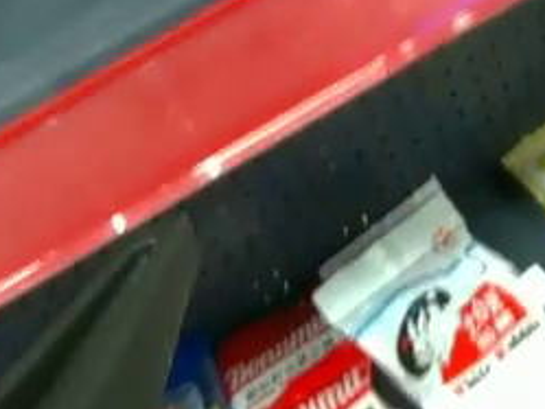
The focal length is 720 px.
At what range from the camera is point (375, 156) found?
2.082ft

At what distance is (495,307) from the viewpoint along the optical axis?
0.52 meters

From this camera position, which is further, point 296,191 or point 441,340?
point 296,191

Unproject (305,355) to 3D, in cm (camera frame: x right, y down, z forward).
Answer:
(2.8, 12.6, 60.1)

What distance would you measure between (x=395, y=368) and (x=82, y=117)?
37.9cm

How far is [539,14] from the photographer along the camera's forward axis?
0.60m

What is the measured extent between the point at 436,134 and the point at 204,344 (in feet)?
0.93

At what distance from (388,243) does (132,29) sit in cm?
40.5

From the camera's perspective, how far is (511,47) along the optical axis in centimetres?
60.9

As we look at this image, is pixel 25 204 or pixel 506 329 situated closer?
pixel 25 204

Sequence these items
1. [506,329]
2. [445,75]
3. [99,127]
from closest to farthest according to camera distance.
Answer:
[99,127]
[506,329]
[445,75]

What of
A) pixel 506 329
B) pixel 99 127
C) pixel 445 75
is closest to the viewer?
pixel 99 127

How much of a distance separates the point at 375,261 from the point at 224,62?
0.39m

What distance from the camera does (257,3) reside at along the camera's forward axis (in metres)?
0.20

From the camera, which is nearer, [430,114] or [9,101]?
[9,101]

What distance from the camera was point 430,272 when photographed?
0.56 metres

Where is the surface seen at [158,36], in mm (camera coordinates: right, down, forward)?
(-29, -44, 207)

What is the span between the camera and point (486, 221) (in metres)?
0.63

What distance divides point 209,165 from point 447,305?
36.8 cm

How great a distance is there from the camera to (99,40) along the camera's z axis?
0.21 metres

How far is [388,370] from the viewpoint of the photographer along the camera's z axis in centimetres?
53.5

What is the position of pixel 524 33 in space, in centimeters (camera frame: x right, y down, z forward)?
(21.6, -14.8, 60.6)

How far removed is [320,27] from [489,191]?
0.49 meters
